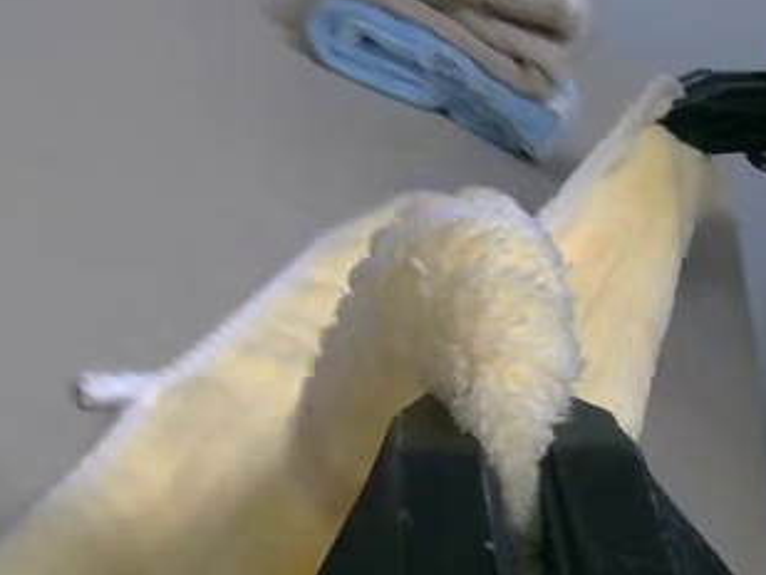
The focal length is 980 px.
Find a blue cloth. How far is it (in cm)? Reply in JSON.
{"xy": [370, 45], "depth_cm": 55.6}
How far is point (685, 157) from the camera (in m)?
0.45
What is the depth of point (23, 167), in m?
0.35
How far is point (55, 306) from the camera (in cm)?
30.1
